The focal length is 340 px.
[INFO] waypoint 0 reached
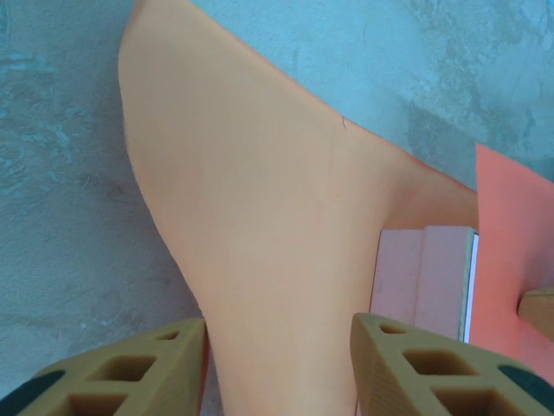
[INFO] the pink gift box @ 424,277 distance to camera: 8.6 inches
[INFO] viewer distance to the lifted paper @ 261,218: 7.8 inches
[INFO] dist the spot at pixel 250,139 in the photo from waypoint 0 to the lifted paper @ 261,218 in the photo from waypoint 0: 1.8 inches
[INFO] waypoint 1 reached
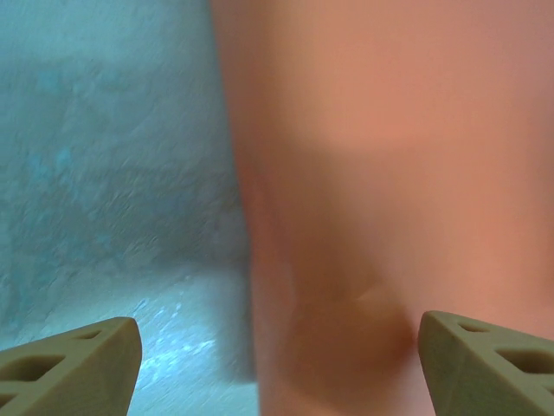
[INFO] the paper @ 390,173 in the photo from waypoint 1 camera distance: 4.2 inches
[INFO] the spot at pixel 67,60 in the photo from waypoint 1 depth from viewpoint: 4.8 inches
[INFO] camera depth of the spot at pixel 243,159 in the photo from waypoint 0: 7.5 inches
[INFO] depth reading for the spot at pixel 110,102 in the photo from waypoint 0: 6.2 inches
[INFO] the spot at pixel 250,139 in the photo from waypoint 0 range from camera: 7.7 inches
